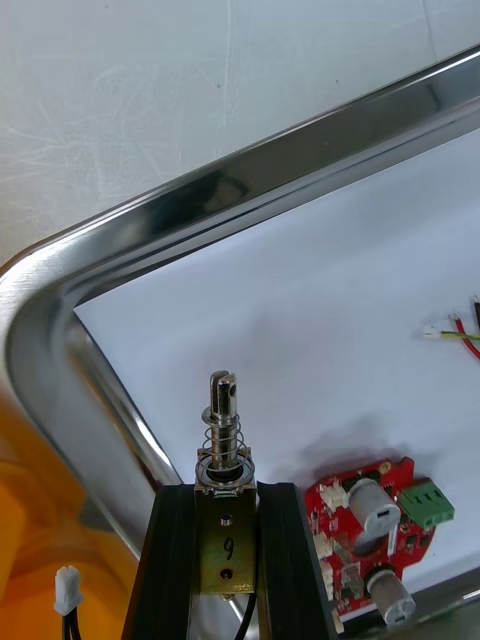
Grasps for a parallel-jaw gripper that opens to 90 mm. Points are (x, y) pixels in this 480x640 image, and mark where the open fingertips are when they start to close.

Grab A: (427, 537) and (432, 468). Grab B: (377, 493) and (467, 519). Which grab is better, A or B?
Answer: A

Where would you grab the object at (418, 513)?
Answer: [[416, 471], [435, 535]]

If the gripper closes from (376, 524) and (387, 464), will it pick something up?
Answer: Yes

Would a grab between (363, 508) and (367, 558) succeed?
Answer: No

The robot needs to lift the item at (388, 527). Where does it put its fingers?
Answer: [[331, 548], [409, 439]]

